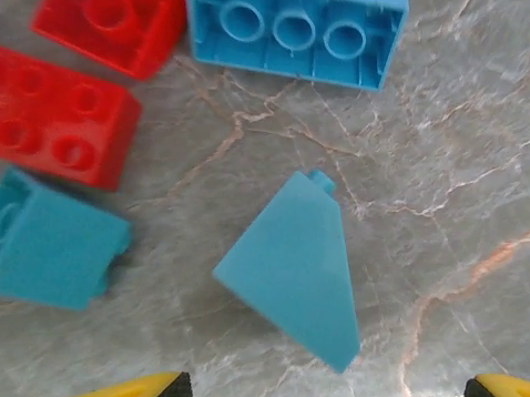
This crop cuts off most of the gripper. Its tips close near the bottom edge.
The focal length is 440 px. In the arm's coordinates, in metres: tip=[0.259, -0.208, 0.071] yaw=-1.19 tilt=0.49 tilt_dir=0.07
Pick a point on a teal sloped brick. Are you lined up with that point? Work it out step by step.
Teal sloped brick: pixel (289, 271)
Spot straight below the gripper: (312, 356)
Gap right in the image ≈ -0.006 m
Gap up in the image ≈ 0.025 m
Image right, in the arm's axes = (cos(yaw), sin(yaw)) = (cos(-1.19), sin(-1.19)) = (0.372, -0.928)
Image up, in the arm's axes = (-sin(yaw), cos(yaw)) = (0.928, 0.372)
Move = gap right · image right + gap up · image up = -0.006 · (0.372, -0.928) + 0.025 · (0.928, 0.372) = (0.021, 0.015) m
New position = tip + move = (0.259, -0.208) + (0.021, 0.015) = (0.280, -0.193) m
Length of the move = √(0.021² + 0.015²) = 0.026 m
Lined up (within 0.02 m)? 0.026 ≥ 0.02, so no
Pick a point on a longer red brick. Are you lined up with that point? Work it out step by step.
Longer red brick: pixel (46, 111)
Spot straight below the gripper: (312, 356)
Gap right in the image ≈ -0.077 m
Gap up in the image ≈ 0.073 m
Image right, in the arm's axes = (cos(yaw), sin(yaw)) = (cos(-1.19), sin(-1.19)) = (0.372, -0.928)
Image up, in the arm's axes = (-sin(yaw), cos(yaw)) = (0.928, 0.372)
Move = gap right · image right + gap up · image up = -0.077 · (0.372, -0.928) + 0.073 · (0.928, 0.372) = (0.039, 0.099) m
New position = tip + move = (0.259, -0.208) + (0.039, 0.099) = (0.298, -0.109) m
Length of the move = √(0.039² + 0.099²) = 0.106 m
Lined up (within 0.02 m)? 0.106 ≥ 0.02, so no
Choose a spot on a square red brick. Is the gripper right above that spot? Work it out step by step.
Square red brick: pixel (112, 11)
Spot straight below the gripper: (312, 356)
Gap right in the image ≈ -0.057 m
Gap up in the image ≈ 0.103 m
Image right, in the arm's axes = (cos(yaw), sin(yaw)) = (cos(-1.19), sin(-1.19)) = (0.372, -0.928)
Image up, in the arm's axes = (-sin(yaw), cos(yaw)) = (0.928, 0.372)
Move = gap right · image right + gap up · image up = -0.057 · (0.372, -0.928) + 0.103 · (0.928, 0.372) = (0.074, 0.091) m
New position = tip + move = (0.259, -0.208) + (0.074, 0.091) = (0.333, -0.117) m
Length of the move = √(0.074² + 0.091²) = 0.117 m
Lined up (within 0.02 m)? 0.117 ≥ 0.02, so no
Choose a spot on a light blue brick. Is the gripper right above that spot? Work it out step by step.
Light blue brick: pixel (296, 22)
Spot straight below the gripper: (312, 356)
Gap right in the image ≈ -0.002 m
Gap up in the image ≈ 0.102 m
Image right, in the arm's axes = (cos(yaw), sin(yaw)) = (cos(-1.19), sin(-1.19)) = (0.372, -0.928)
Image up, in the arm's axes = (-sin(yaw), cos(yaw)) = (0.928, 0.372)
Move = gap right · image right + gap up · image up = -0.002 · (0.372, -0.928) + 0.102 · (0.928, 0.372) = (0.094, 0.040) m
New position = tip + move = (0.259, -0.208) + (0.094, 0.040) = (0.353, -0.168) m
Length of the move = √(0.094² + 0.040²) = 0.102 m
Lined up (within 0.02 m)? 0.102 ≥ 0.02, so no
